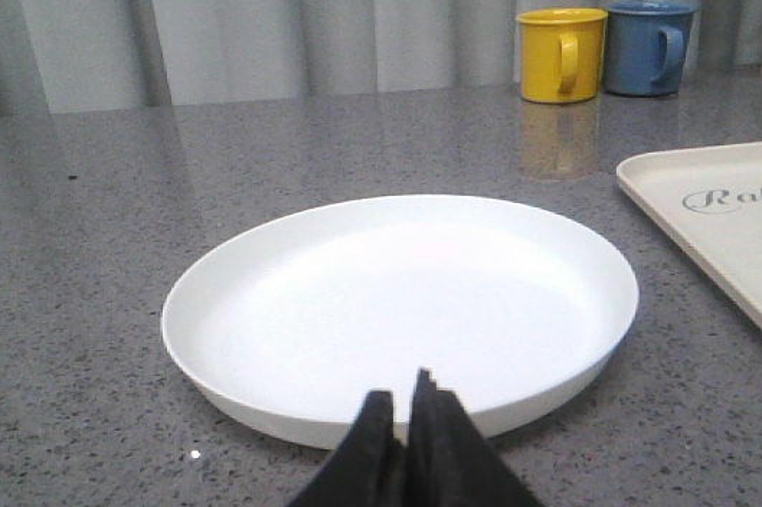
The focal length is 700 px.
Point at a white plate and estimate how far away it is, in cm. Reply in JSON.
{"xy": [401, 313], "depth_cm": 30.0}
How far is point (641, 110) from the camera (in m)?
0.576
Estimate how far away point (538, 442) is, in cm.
22.2
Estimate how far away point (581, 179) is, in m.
0.439
